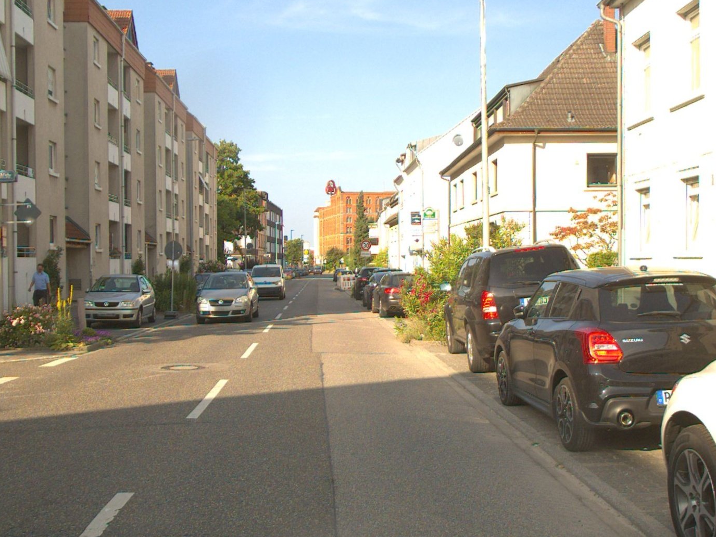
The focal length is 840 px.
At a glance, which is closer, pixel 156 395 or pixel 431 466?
pixel 431 466

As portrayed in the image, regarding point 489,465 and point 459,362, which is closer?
point 489,465

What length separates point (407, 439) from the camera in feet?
24.8

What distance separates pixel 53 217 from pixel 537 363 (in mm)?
28342

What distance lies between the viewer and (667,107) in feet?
60.3

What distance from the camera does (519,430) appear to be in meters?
8.20

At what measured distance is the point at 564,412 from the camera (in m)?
7.36

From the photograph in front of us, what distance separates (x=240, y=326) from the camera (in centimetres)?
2244

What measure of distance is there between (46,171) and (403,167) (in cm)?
4502

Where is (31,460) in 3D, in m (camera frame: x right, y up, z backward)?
(-2.60, -1.46, -6.67)

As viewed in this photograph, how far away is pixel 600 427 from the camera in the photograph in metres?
6.80

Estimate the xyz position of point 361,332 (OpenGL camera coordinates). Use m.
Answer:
(0.09, -1.46, -20.02)

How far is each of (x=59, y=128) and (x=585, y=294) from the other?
3013cm

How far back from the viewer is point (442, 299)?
17.9m

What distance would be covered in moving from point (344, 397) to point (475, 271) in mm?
3474

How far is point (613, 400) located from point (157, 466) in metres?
3.63

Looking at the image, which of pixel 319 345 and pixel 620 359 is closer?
pixel 620 359

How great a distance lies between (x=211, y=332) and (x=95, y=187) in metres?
20.6

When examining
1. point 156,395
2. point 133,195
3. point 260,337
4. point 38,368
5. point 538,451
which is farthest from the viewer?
point 133,195

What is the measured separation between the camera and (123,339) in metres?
19.3

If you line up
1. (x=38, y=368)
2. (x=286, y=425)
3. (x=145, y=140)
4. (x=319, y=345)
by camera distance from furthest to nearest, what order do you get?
(x=145, y=140)
(x=319, y=345)
(x=38, y=368)
(x=286, y=425)

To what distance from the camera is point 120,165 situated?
4400cm

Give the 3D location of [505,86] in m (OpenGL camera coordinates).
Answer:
(6.79, 7.95, -38.68)
